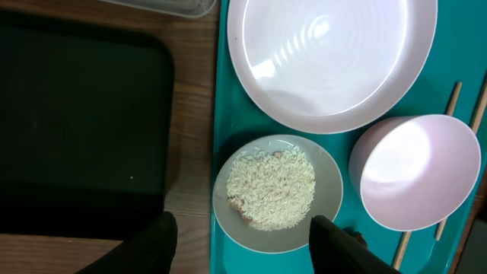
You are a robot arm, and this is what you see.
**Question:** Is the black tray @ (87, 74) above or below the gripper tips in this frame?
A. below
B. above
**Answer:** B

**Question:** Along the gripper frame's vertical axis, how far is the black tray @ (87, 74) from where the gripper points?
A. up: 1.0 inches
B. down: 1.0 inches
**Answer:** A

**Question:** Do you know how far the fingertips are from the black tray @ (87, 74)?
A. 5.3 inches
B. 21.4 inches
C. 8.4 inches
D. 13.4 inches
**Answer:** C

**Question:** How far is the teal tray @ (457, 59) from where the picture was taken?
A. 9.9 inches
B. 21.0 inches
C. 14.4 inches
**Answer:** A

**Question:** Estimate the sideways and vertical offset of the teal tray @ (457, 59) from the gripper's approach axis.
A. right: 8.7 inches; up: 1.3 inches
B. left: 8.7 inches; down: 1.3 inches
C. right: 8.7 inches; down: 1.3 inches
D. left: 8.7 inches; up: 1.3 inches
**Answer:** A

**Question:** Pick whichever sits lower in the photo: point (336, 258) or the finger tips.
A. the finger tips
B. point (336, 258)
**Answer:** B

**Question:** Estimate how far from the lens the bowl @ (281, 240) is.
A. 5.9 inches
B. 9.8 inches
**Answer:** B

